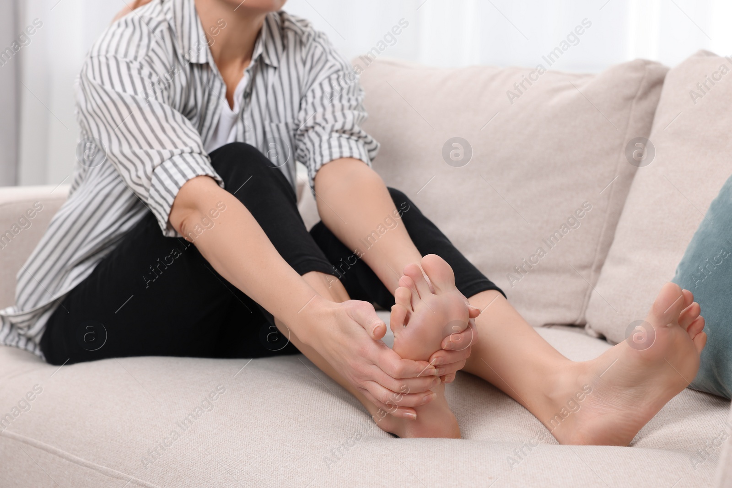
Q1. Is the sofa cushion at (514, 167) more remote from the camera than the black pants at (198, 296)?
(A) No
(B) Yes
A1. B

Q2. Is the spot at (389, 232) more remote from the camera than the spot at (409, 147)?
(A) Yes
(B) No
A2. B

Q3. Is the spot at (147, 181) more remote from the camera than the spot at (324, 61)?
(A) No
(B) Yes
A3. A

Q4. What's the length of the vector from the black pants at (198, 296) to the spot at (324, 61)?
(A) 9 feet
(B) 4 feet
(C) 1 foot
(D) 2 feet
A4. D

